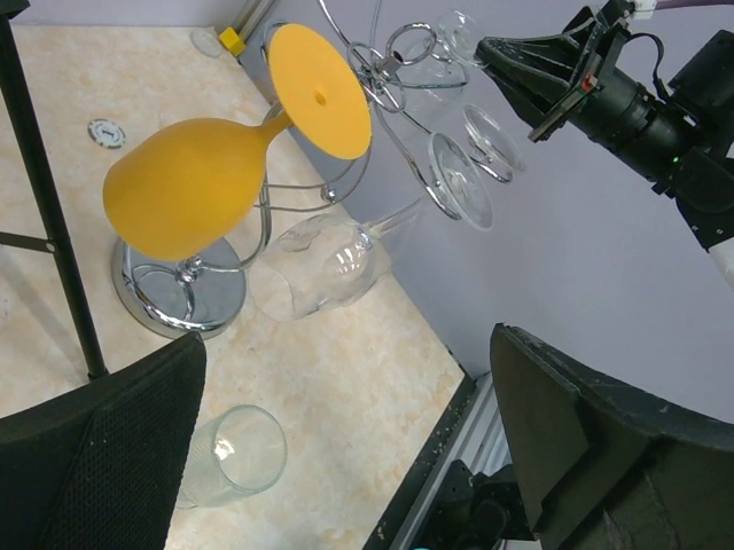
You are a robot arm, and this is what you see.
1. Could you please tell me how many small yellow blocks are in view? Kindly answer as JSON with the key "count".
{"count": 1}
2. Work out how far the point at (x=22, y=124) is from the camera's viewpoint. Round it.
28 cm
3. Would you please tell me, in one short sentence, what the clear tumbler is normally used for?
It is normally used for drinking beverages.
4. Out of the point at (x=475, y=317) and the small white round disc @ (x=107, y=134), which one is the farther away?
the point at (x=475, y=317)
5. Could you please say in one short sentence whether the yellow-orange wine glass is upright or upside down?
The yellow-orange wine glass is upside down.
